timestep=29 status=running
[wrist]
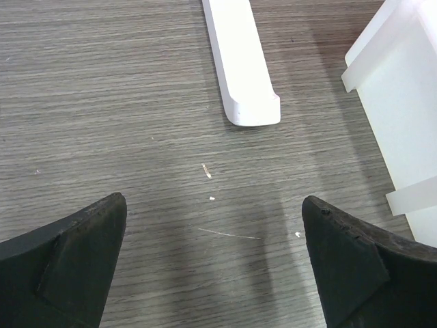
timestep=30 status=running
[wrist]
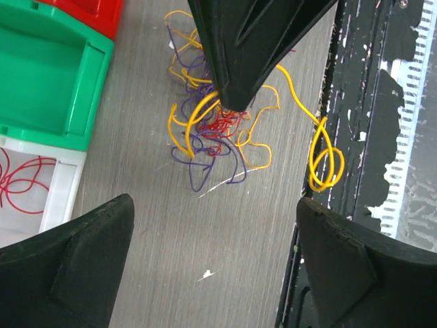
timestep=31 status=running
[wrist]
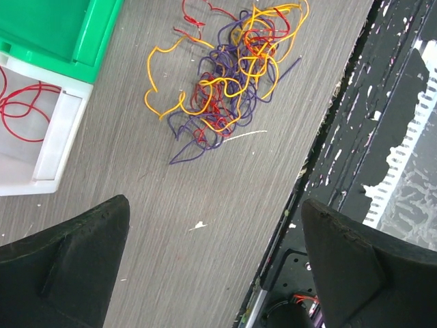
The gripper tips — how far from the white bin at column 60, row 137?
20.9 cm
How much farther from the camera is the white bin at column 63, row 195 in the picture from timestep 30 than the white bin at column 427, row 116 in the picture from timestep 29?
15.0 cm
